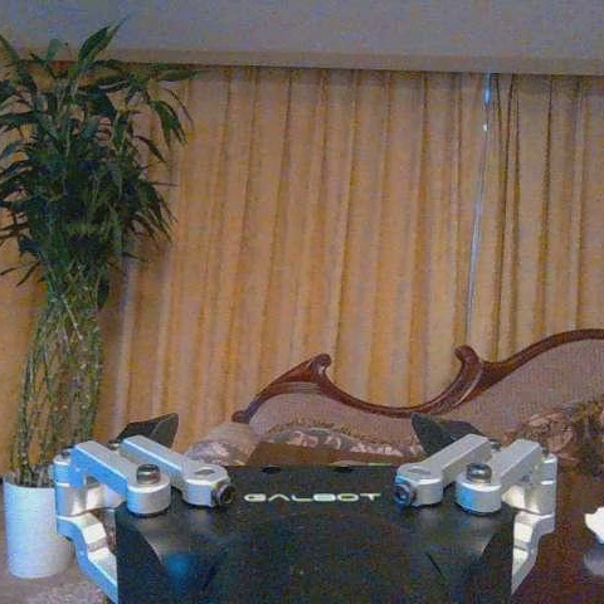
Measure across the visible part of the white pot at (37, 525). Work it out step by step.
Real size ≈ 33.7 cm
Endpoints: (35, 488), (42, 577)
Size in the image = √((42 − 35)² + (577 − 488)²) = 89 px
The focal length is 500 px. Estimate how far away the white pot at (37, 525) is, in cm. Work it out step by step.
Distance = focal length × real size ÷ size in the image = 500 × 33.7 ÷ 89 = 189.3 cm
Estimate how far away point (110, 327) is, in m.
2.579
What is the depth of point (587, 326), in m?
2.401
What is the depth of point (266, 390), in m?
1.992
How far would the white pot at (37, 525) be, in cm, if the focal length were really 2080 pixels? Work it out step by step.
Distance = focal length × real size ÷ size in the image = 2080 × 33.7 ÷ 89 = 787.6 cm
